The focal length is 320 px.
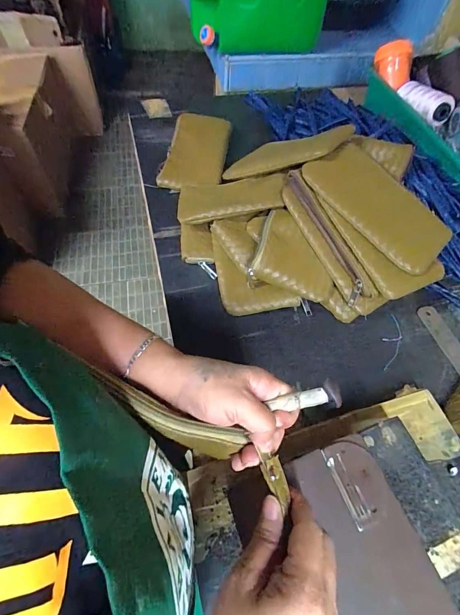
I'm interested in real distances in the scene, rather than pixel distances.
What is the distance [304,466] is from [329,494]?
28 mm

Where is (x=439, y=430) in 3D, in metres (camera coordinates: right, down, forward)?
(0.235, 0.136, 0.370)

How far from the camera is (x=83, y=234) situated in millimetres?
1527

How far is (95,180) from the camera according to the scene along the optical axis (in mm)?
1653

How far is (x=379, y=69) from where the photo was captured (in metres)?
0.64

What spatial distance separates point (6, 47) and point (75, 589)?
2.21 metres

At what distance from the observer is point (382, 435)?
1.082 ft

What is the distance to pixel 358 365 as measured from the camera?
429 mm

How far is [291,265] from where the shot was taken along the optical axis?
0.44 metres

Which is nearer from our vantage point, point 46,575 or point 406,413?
point 46,575

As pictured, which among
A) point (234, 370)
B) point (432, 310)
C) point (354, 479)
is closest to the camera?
point (234, 370)

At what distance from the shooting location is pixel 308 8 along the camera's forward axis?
2.546 feet

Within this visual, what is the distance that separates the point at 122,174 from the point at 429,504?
1837mm

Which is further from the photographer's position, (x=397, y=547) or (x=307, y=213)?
(x=307, y=213)

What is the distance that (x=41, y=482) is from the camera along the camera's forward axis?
0.14 meters

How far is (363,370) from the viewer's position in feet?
1.40

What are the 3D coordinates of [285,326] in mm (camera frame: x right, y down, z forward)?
(77, 25, 449)

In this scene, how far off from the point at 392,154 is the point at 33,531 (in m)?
0.57

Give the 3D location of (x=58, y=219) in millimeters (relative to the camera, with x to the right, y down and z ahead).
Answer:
(-829, -433, 1562)

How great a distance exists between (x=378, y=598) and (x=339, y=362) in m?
0.23

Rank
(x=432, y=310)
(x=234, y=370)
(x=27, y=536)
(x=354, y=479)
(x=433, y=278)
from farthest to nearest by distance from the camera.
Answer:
(x=432, y=310), (x=433, y=278), (x=354, y=479), (x=234, y=370), (x=27, y=536)

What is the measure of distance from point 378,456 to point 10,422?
310 mm

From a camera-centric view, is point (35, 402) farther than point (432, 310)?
No
